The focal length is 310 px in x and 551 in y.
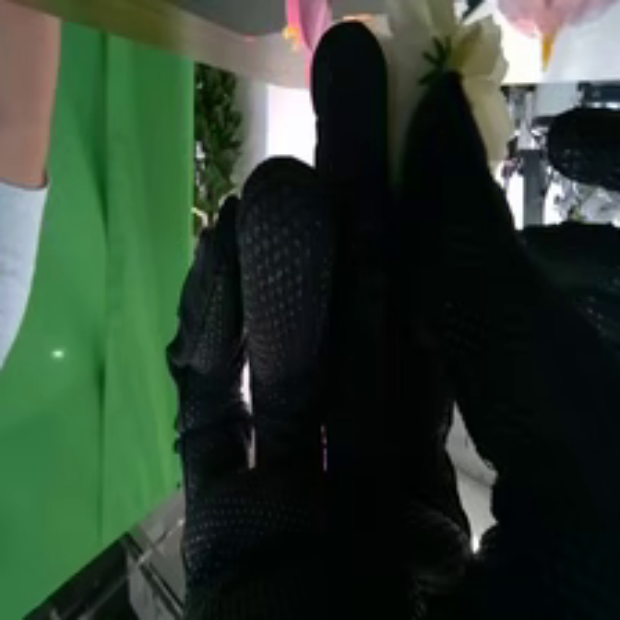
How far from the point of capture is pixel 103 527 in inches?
50.07

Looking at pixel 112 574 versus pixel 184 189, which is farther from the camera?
pixel 112 574

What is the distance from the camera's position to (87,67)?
0.94 metres

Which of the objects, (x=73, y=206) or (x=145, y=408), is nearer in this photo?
(x=73, y=206)

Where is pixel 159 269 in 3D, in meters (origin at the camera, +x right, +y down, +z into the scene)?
(-0.597, -0.083, 1.209)

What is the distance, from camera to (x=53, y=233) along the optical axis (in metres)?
0.97

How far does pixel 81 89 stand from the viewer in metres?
0.94

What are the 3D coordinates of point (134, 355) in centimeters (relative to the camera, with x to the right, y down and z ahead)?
(-69.7, 10.5, 121.2)

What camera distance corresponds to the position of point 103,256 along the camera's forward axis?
107.2cm

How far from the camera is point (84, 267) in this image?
104.4 centimetres

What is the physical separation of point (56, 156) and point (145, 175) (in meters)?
0.25

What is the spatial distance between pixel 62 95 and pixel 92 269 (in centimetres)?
31.5

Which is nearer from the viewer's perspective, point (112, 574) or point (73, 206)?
point (73, 206)

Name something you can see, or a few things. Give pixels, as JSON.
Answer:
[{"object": "cream flower", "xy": [485, 76]}]

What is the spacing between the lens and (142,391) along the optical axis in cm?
126.4

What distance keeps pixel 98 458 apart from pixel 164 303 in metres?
0.42

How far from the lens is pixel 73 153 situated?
961mm

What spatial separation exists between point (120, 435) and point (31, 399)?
29.0 cm
